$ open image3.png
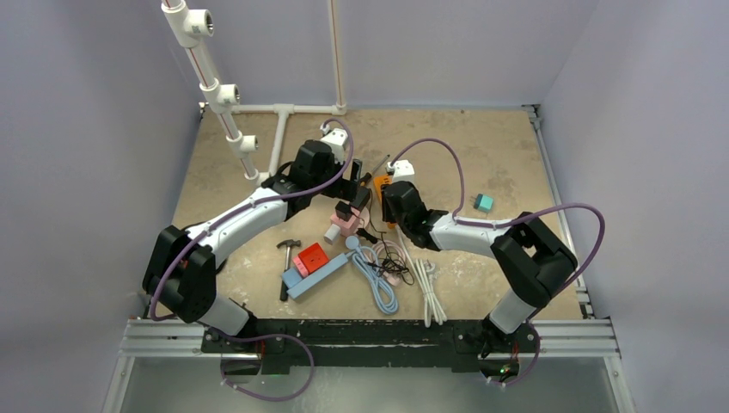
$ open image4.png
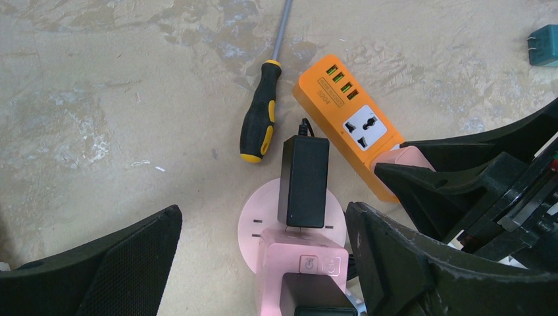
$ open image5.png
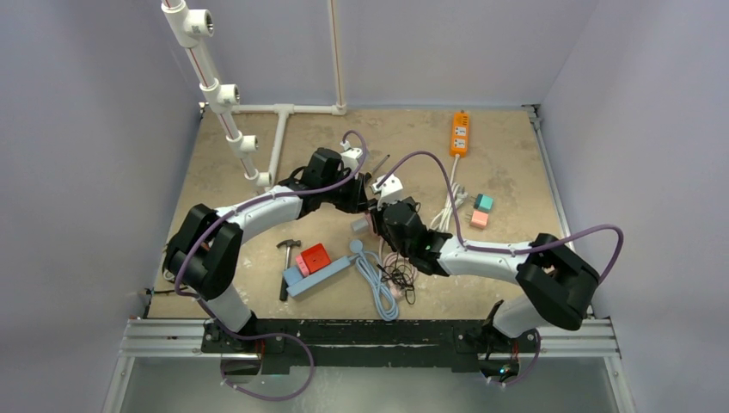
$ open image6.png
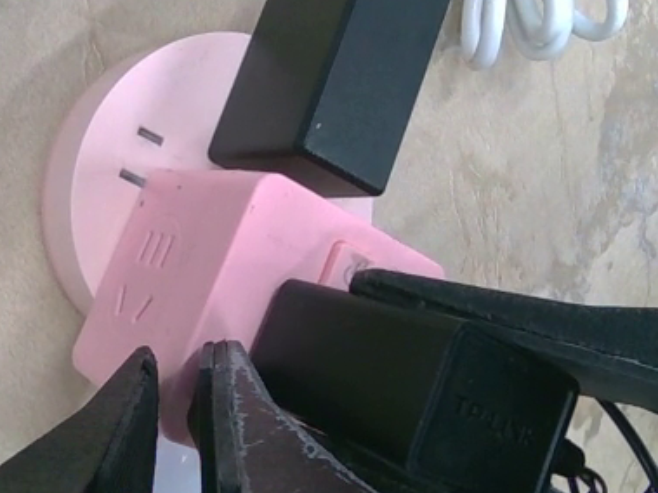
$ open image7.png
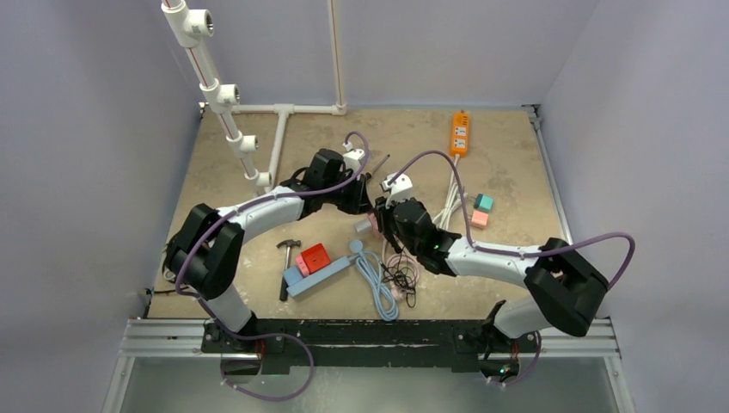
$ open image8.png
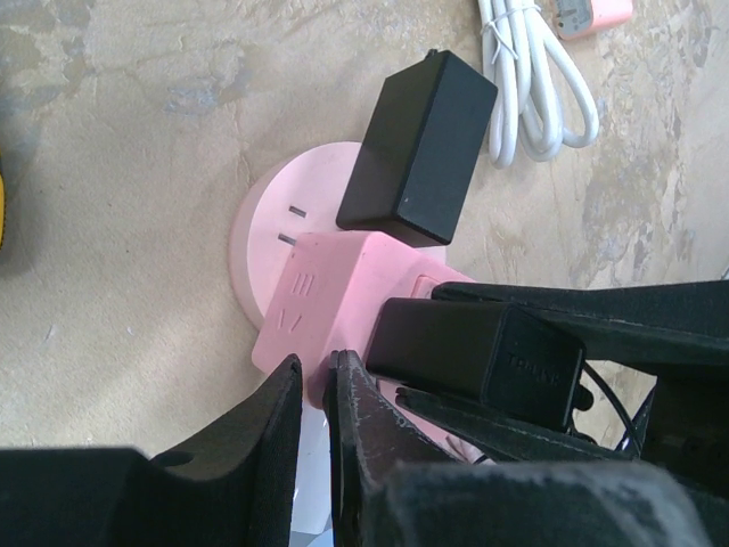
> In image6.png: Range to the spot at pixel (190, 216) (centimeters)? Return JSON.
{"result_cm": 16.3}
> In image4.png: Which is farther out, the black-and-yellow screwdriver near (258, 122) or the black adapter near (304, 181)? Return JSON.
{"result": "black-and-yellow screwdriver"}
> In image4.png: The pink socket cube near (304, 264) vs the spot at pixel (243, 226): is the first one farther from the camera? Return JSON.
{"result": false}
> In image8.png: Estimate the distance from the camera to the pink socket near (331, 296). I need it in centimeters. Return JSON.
{"result_cm": 15.4}
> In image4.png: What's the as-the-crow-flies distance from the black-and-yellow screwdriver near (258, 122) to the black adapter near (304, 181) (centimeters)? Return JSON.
{"result_cm": 7.7}
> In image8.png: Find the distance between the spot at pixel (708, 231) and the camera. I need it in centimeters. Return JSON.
{"result_cm": 42.9}
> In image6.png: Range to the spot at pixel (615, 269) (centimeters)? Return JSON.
{"result_cm": 37.0}
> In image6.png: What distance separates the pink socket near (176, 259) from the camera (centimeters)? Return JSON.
{"result_cm": 16.1}
